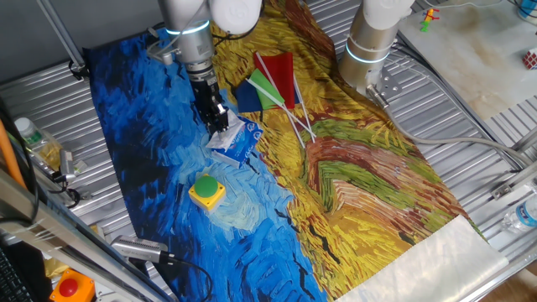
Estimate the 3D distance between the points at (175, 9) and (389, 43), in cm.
56.0
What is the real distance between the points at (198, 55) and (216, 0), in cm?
18.3
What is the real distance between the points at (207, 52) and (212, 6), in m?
0.164
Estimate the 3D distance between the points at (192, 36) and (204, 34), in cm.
3.1
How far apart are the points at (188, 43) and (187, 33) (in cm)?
2.0
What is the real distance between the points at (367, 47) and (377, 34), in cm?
5.1
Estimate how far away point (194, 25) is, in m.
0.865
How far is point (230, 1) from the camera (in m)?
0.744
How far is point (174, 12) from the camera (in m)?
0.841
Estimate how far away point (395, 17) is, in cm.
93.6
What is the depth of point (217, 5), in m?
0.749
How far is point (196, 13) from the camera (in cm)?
85.6
